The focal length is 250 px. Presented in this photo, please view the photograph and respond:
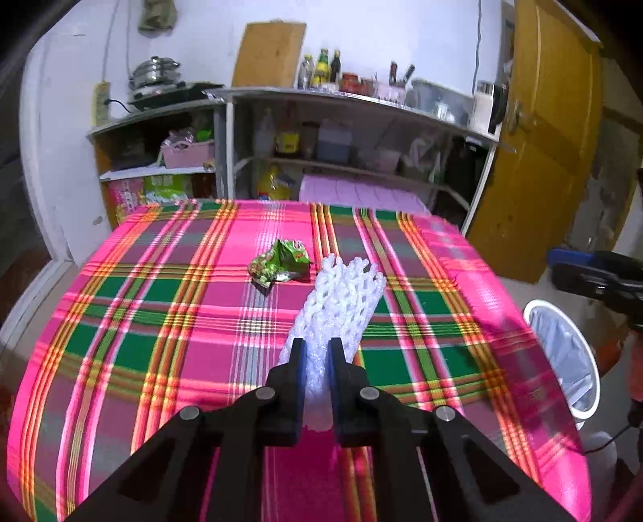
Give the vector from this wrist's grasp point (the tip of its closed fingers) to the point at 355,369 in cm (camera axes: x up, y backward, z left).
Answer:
(0.0, 3.9, -1.5)

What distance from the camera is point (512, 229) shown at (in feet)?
3.351

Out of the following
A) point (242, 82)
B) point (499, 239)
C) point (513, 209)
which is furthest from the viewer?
point (499, 239)

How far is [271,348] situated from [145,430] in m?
0.120

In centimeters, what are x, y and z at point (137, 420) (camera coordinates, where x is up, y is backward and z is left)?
(-9.9, -11.8, 12.9)

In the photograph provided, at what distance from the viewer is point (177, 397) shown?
14.2 cm

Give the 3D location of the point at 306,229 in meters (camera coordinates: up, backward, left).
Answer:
(0.070, -0.332, 0.016)

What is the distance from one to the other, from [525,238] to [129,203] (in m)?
2.149

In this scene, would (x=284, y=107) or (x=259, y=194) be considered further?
(x=259, y=194)

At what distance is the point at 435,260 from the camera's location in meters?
0.314

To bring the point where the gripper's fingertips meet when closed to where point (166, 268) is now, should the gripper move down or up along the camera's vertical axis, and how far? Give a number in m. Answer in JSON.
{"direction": "up", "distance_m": 0.049}

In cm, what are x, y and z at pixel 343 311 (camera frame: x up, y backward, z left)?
(-1.7, -14.0, -1.4)

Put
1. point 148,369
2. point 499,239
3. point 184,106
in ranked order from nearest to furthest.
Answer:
1. point 148,369
2. point 184,106
3. point 499,239

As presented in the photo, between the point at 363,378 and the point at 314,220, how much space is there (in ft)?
0.970

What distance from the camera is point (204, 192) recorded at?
99.2cm

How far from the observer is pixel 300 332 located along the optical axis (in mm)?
129

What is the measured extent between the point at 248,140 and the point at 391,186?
71.7 cm

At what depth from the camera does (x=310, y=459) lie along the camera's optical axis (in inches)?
4.95

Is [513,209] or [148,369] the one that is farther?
[513,209]

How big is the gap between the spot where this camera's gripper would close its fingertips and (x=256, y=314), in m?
0.098

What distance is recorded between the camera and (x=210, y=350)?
177 millimetres

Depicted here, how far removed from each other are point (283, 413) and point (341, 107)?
1.245 m

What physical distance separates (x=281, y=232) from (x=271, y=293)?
114 mm

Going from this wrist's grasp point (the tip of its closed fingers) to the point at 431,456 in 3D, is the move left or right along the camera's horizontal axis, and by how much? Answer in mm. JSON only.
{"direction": "right", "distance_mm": 33}

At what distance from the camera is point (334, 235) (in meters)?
0.328

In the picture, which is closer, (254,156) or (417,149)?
(417,149)

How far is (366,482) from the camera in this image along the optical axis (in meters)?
0.115
